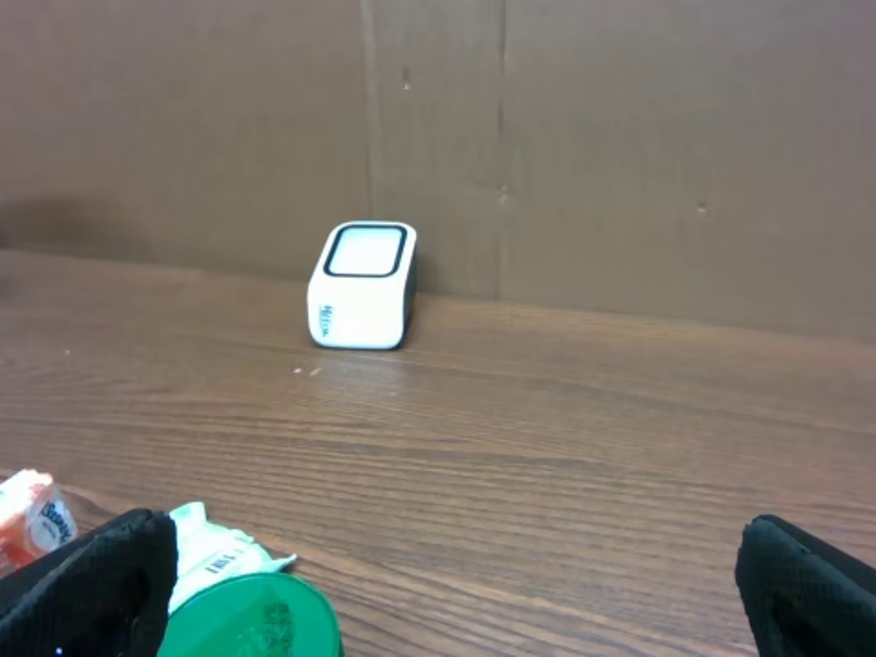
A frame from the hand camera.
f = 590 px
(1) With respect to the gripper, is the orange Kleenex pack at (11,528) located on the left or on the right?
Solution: left
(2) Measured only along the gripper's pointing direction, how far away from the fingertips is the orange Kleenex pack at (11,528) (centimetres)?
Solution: 11.2 centimetres
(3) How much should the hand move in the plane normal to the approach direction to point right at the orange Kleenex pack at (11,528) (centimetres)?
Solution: left: 18.4 centimetres; down: 10.5 centimetres
